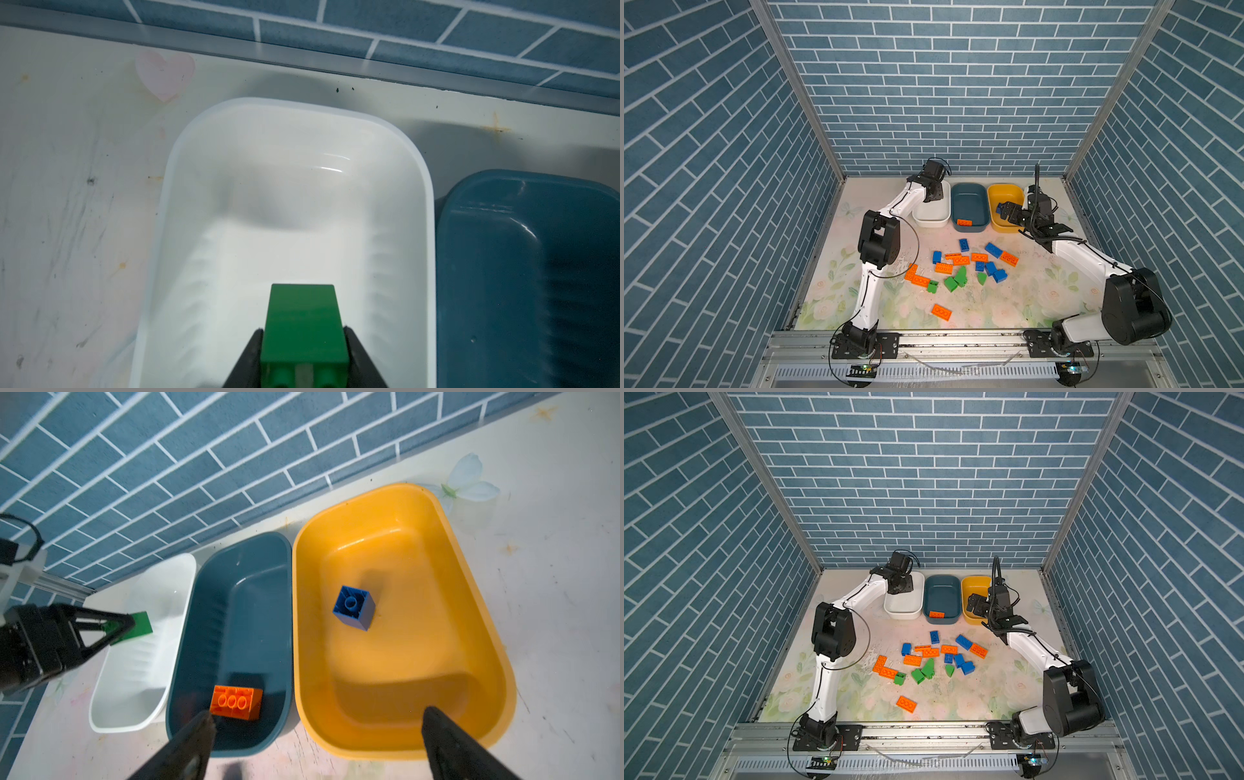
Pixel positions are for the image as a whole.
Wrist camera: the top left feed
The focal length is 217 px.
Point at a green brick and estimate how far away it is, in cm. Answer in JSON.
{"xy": [301, 312], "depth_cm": 9.2}
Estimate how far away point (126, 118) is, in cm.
19.6
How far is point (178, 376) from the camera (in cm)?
15.2
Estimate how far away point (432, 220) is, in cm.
13.4
